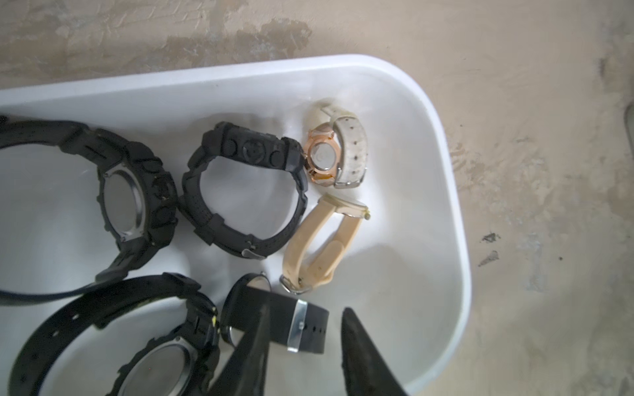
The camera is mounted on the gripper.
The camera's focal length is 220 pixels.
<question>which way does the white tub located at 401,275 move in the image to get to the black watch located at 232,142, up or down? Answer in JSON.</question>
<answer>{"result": "up"}</answer>
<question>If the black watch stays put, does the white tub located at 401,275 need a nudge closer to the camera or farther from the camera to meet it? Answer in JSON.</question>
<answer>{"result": "closer"}</answer>
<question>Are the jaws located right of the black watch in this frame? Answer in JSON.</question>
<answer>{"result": true}</answer>
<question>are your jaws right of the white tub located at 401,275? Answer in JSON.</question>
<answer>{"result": false}</answer>
